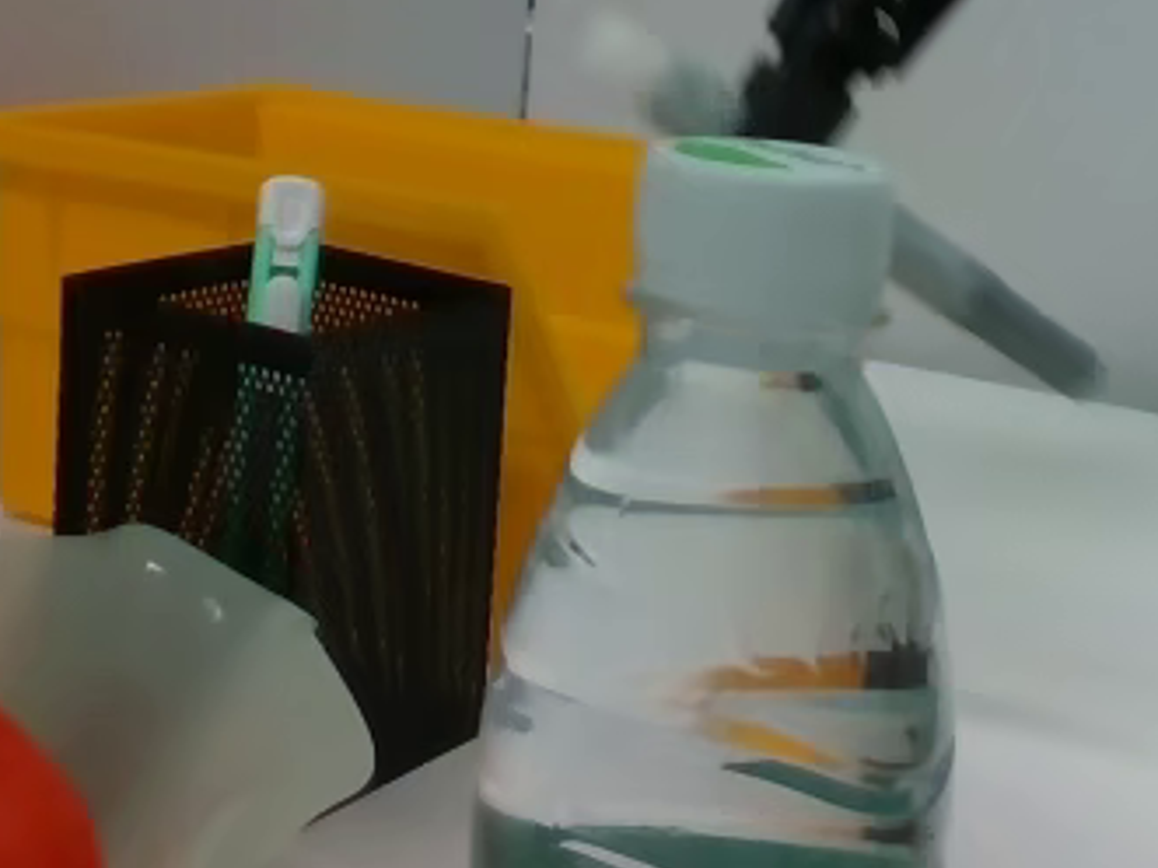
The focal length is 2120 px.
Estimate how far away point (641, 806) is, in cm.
24.2
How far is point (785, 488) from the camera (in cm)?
25.0
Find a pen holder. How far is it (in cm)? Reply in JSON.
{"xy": [327, 460], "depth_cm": 44.3}
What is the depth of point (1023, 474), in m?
0.762
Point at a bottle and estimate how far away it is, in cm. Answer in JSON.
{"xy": [715, 743], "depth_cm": 24.1}
